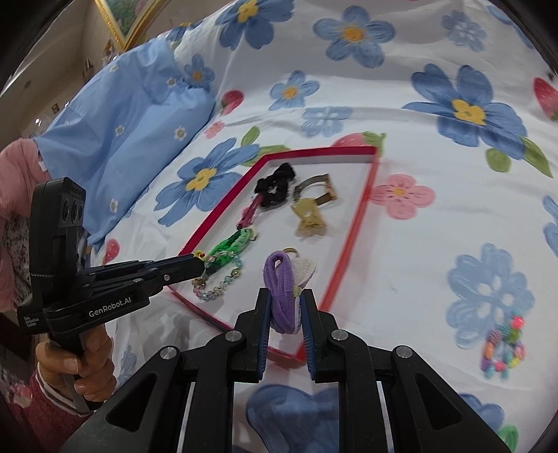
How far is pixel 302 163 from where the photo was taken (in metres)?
0.339

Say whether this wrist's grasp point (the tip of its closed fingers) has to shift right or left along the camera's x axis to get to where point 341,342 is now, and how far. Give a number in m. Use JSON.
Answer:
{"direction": "right", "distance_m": 0.021}

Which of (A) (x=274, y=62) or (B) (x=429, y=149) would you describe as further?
(A) (x=274, y=62)

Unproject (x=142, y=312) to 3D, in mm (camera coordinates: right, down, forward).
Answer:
(-171, 88, 210)

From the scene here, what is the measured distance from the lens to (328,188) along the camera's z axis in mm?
254

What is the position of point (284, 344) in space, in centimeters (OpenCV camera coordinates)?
(0.1, 9.0, 16.8)

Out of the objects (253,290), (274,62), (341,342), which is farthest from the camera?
(274,62)

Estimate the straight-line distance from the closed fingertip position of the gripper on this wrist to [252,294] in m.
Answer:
0.097

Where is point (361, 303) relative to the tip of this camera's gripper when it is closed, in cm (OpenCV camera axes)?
(6.5, 1.8, 4.0)

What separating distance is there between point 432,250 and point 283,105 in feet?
1.560

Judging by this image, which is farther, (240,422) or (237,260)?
(237,260)

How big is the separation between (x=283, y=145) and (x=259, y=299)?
0.374m

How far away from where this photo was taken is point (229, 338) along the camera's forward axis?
76 millimetres

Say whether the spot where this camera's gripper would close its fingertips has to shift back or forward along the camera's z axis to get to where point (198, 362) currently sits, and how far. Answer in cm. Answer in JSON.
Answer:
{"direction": "back", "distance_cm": 6.2}

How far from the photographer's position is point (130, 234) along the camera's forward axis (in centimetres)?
42.4

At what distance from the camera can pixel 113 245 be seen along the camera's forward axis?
423 millimetres

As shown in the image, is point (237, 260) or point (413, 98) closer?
point (237, 260)

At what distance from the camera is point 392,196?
22.8 cm

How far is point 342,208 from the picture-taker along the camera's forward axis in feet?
0.817

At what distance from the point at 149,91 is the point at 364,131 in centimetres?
81.6

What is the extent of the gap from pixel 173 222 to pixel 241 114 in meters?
0.381

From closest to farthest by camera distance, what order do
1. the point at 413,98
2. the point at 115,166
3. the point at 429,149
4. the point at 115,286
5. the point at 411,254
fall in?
the point at 115,286 < the point at 411,254 < the point at 429,149 < the point at 413,98 < the point at 115,166

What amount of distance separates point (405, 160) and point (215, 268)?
295 mm

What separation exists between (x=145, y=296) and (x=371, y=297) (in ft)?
0.579

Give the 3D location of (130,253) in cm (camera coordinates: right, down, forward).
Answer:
(-32.5, 3.0, 37.5)

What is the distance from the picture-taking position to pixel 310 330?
86 millimetres

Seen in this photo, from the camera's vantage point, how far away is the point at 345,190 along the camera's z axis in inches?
10.57
